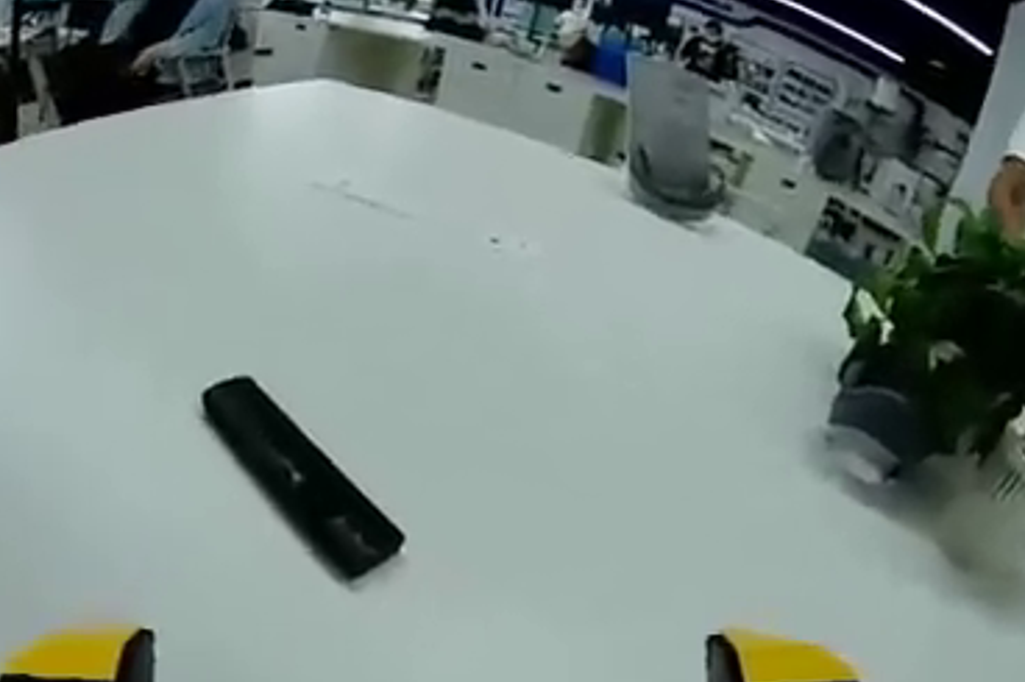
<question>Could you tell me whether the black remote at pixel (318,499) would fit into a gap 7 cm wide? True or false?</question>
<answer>True</answer>
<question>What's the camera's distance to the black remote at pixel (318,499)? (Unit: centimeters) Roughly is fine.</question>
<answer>30</answer>
